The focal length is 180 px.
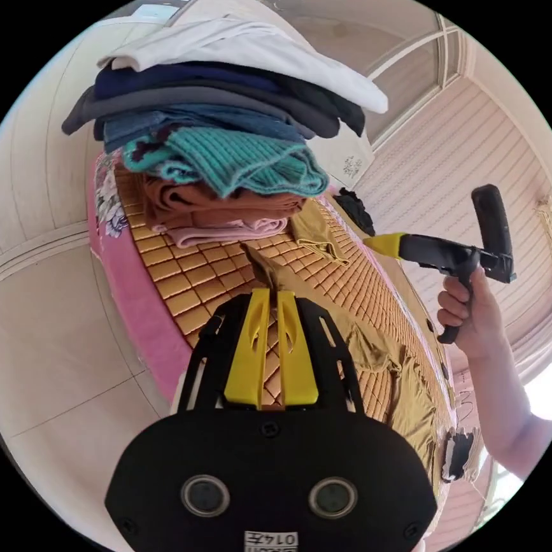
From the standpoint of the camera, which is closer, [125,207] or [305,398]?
[305,398]

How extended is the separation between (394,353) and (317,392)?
660 mm

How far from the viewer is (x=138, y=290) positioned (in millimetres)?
204

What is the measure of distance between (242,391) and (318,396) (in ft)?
0.097

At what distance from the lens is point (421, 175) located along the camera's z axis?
1.379 metres

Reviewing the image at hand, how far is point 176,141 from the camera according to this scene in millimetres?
164

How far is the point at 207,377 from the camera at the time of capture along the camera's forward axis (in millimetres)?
62

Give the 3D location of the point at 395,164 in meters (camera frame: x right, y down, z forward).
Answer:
(1.326, -1.271, 1.516)

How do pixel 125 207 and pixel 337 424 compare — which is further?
pixel 125 207

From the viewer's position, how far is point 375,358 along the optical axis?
0.413 metres

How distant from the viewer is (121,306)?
0.633 feet

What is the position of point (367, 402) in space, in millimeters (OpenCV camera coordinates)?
(208, 282, 307)

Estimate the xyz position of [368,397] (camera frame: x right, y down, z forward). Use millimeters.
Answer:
(215, 278, 320)

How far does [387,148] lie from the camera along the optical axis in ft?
4.919

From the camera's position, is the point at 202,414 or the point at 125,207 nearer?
the point at 202,414

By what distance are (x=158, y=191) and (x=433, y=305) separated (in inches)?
98.64

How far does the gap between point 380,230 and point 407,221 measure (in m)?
0.345

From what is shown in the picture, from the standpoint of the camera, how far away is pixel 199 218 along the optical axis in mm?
290

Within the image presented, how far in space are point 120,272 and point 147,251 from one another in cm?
5.2

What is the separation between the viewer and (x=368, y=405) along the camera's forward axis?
1.002ft
